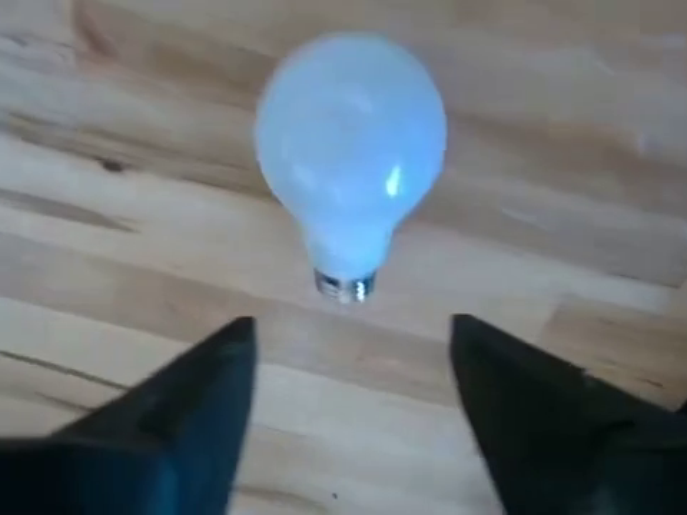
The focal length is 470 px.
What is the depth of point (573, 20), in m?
0.149
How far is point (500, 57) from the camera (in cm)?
15.8
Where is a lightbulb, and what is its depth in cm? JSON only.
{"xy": [349, 136], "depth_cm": 13.1}
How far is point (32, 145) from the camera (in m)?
0.199
